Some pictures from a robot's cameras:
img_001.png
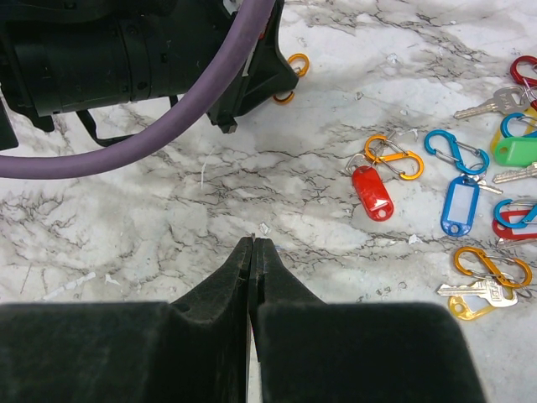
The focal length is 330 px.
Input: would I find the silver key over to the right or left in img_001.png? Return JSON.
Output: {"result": "right"}
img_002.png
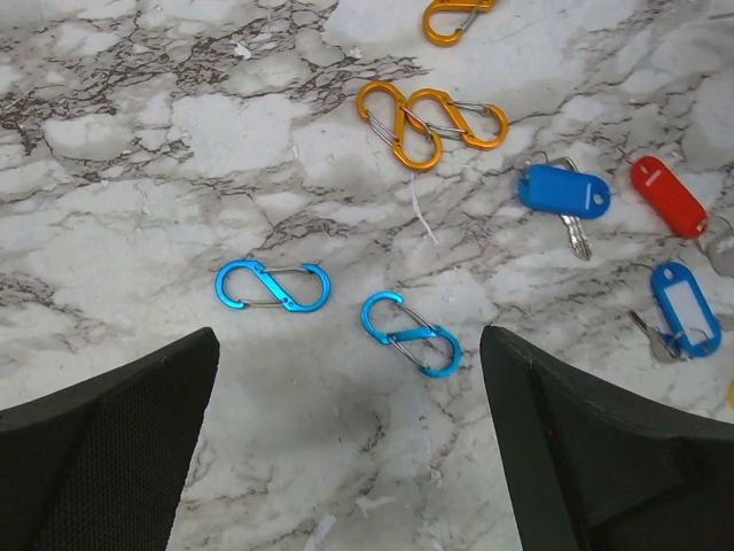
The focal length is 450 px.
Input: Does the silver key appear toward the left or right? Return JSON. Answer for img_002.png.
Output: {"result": "right"}
